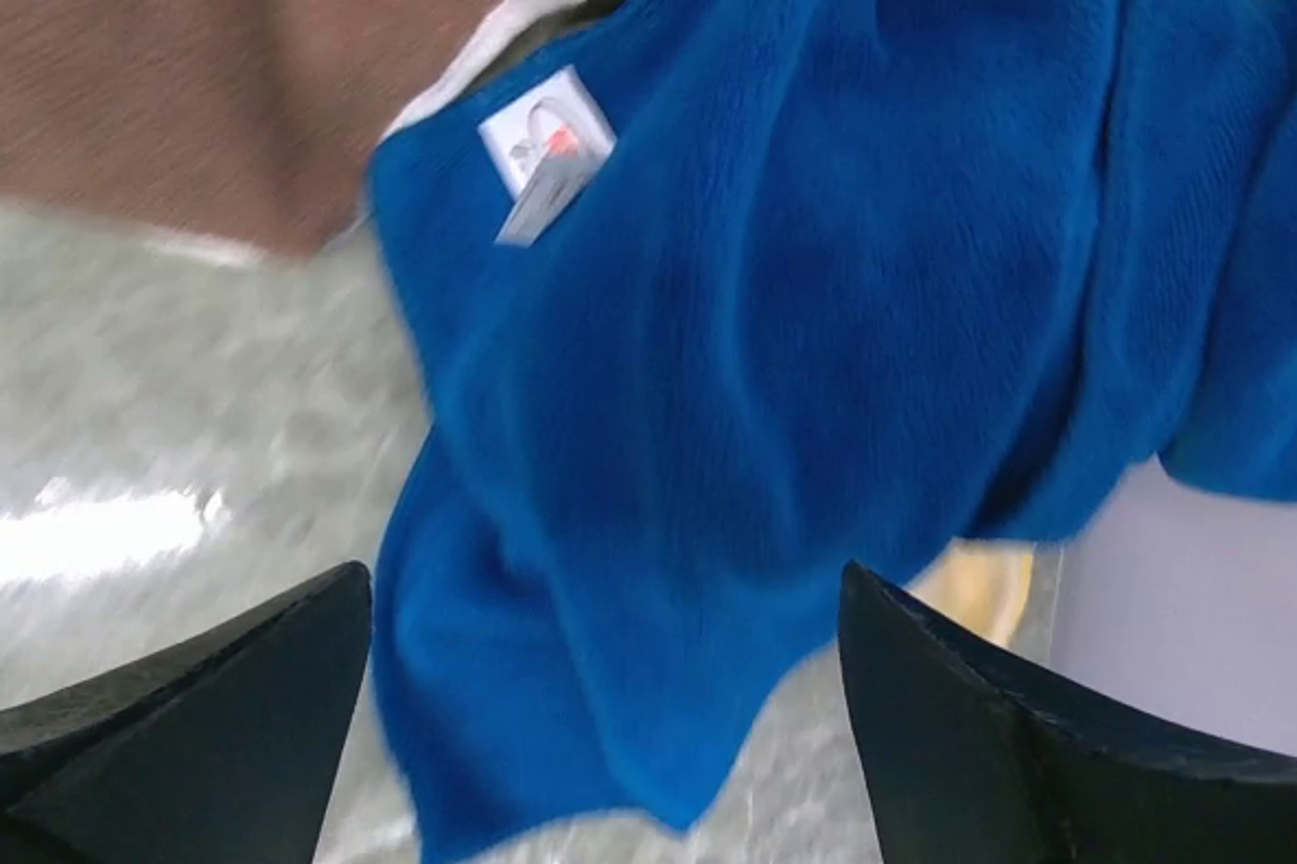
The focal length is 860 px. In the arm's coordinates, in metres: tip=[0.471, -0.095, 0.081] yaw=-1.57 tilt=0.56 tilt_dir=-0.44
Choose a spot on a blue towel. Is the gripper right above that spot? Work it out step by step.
Blue towel: pixel (935, 243)
Where the gripper would land: (569, 523)
Error right in the picture ≈ 0.066 m
Error up in the picture ≈ 0.055 m
Picture right, in the arm's axes = (cos(yaw), sin(yaw)) = (cos(-1.57), sin(-1.57)) = (0.001, -1.000)
Picture up, in the arm's axes = (-sin(yaw), cos(yaw)) = (1.000, 0.001)
Move = error right × picture right + error up × picture up = 0.066 × (0.001, -1.000) + 0.055 × (1.000, 0.001) = (0.055, -0.066) m
Goal = tip + move = (0.471, -0.095) + (0.055, -0.066) = (0.526, -0.161) m
Length of the move = √(0.055² + (-0.066)²) = 0.086 m
Lined up (within 0.02 m)? 0.086 ≥ 0.02, so no
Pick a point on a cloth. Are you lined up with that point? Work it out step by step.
Cloth: pixel (202, 97)
Where the gripper would land: (569, 523)
Error right in the picture ≈ -0.058 m
Error up in the picture ≈ 0.080 m
Picture right, in the arm's axes = (cos(yaw), sin(yaw)) = (cos(-1.57), sin(-1.57)) = (0.001, -1.000)
Picture up, in the arm's axes = (-sin(yaw), cos(yaw)) = (1.000, 0.001)
Move = error right × picture right + error up × picture up = -0.058 × (0.001, -1.000) + 0.080 × (1.000, 0.001) = (0.080, 0.058) m
Goal = tip + move = (0.471, -0.095) + (0.080, 0.058) = (0.551, -0.037) m
Length of the move = √(0.080² + 0.058²) = 0.099 m
Lined up (within 0.02 m)? 0.099 ≥ 0.02, so no
